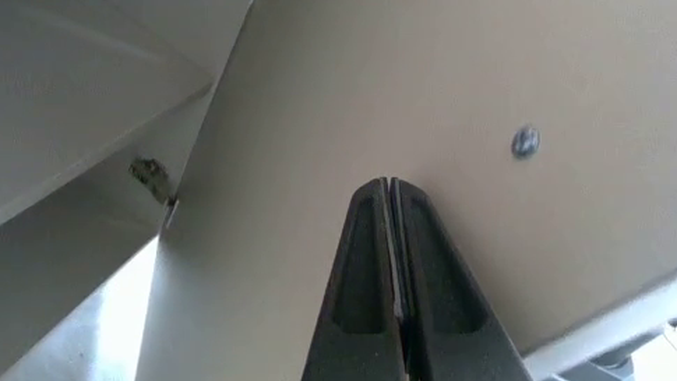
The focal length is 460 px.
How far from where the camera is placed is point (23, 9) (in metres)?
0.39

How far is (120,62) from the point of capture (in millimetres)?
409

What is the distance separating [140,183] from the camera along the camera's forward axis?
1.791ft

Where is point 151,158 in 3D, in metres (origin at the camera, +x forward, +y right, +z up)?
(0.529, -0.211, 0.036)

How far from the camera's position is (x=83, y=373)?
1.955 feet

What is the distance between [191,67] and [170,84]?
0.04 m

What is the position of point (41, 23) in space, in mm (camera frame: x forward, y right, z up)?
(389, -242, 136)

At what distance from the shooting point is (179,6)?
1.405ft

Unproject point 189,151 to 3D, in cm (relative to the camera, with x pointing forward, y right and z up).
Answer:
(51.0, -16.3, 4.2)

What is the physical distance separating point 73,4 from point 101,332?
1.407ft

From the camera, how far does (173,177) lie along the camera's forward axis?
53.5 centimetres

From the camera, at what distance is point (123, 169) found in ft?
1.79

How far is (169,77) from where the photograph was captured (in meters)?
0.43

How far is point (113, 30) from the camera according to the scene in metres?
0.43
